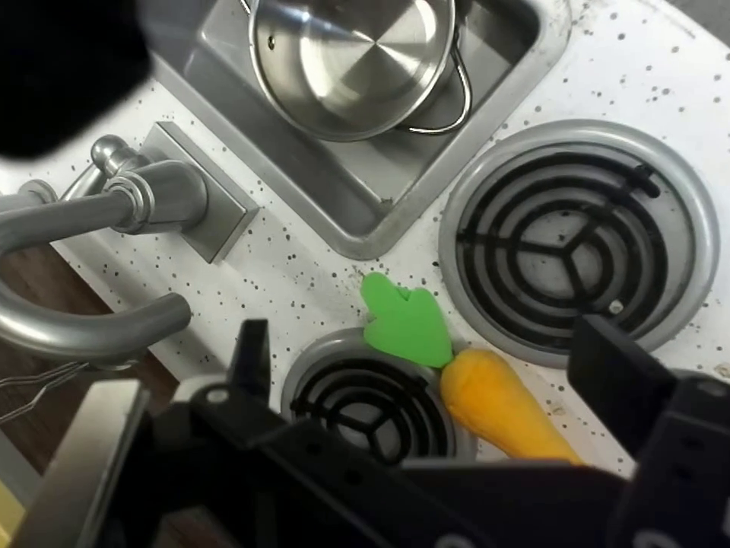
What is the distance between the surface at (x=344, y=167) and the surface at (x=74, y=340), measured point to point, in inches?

8.2

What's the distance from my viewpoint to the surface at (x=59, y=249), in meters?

0.457

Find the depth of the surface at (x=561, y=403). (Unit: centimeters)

33.5

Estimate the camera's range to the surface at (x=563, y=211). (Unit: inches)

12.0

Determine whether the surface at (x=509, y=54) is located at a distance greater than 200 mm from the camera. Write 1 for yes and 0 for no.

1

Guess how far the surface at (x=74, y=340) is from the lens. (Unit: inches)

8.4

